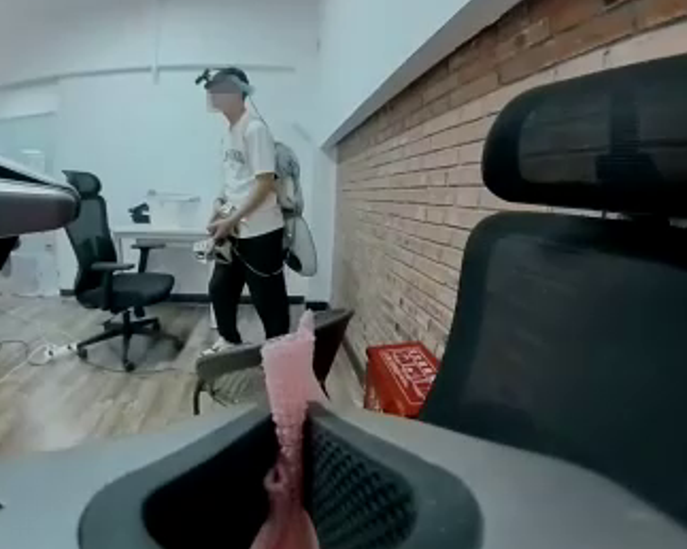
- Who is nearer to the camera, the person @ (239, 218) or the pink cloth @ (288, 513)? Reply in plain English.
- The closer one is the pink cloth.
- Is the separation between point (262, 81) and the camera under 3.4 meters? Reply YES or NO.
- YES
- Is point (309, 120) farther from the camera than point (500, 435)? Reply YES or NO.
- YES
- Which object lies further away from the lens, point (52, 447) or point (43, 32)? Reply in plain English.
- The more distant is point (43, 32).
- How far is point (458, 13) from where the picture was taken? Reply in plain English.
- 0.60 meters from the camera.
